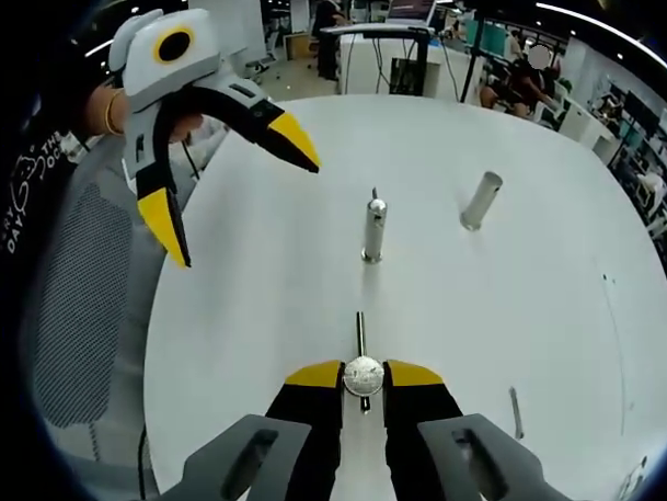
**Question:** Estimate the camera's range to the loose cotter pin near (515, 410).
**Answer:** 111 mm.

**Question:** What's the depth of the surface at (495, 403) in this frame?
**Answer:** 120 mm.

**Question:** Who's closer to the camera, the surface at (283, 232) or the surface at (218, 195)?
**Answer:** The surface at (283, 232).

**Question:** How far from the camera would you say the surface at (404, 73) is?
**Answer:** 1562 mm.

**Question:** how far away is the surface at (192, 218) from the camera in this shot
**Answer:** 254 mm.

